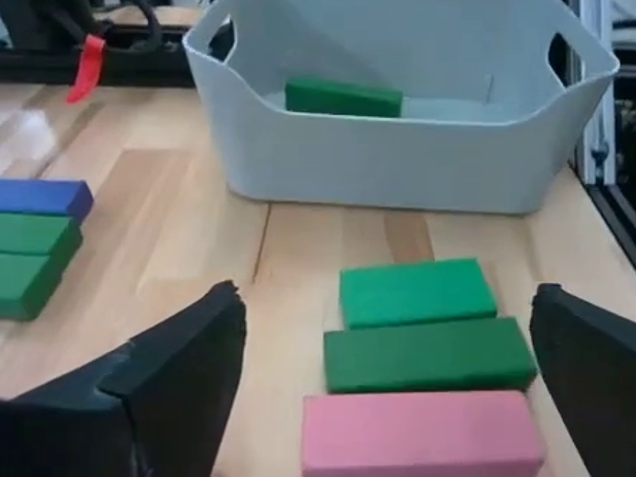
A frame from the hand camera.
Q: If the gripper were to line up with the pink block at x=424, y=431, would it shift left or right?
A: Right.
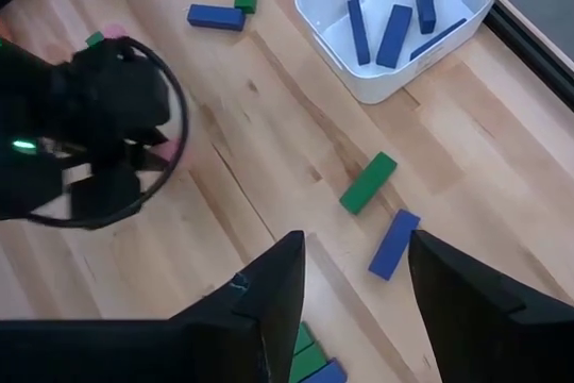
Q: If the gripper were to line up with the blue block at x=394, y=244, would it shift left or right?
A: Right.
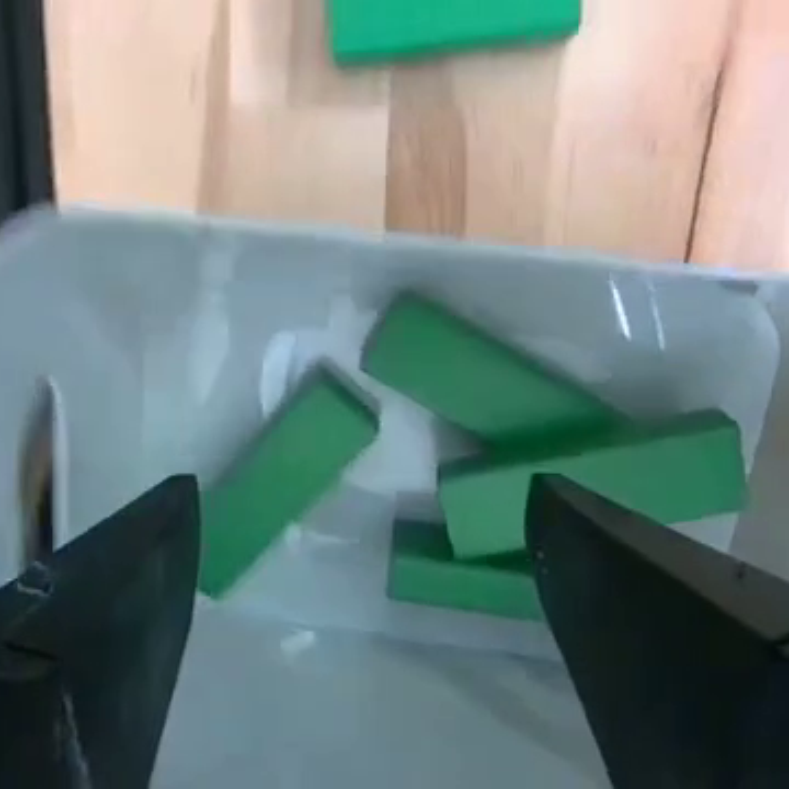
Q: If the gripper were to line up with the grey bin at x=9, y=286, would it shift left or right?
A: Left.
